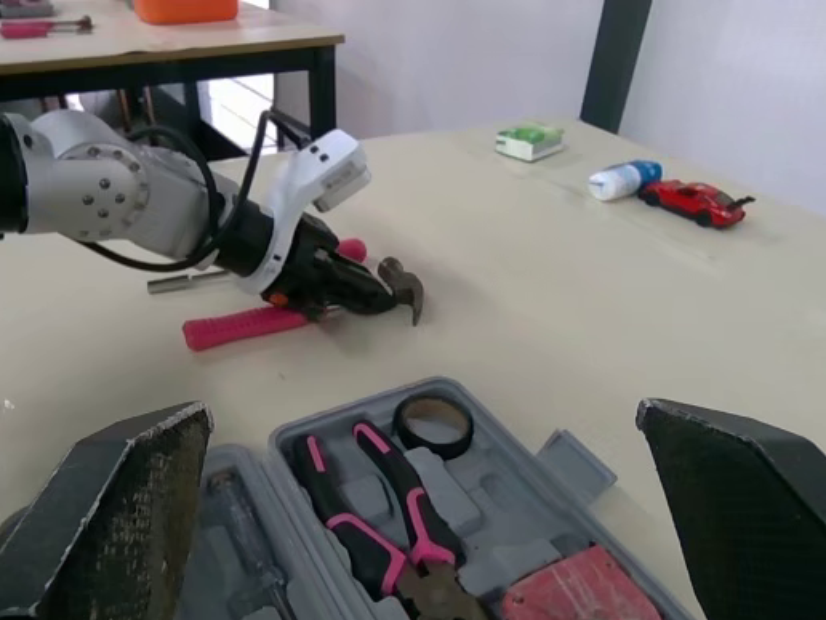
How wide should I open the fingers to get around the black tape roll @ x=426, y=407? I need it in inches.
~1.7 inches

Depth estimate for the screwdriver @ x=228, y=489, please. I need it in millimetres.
~315 millimetres

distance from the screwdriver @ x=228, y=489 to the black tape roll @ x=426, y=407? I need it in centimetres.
~11.9 centimetres

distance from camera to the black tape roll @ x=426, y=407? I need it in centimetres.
~35.6 centimetres

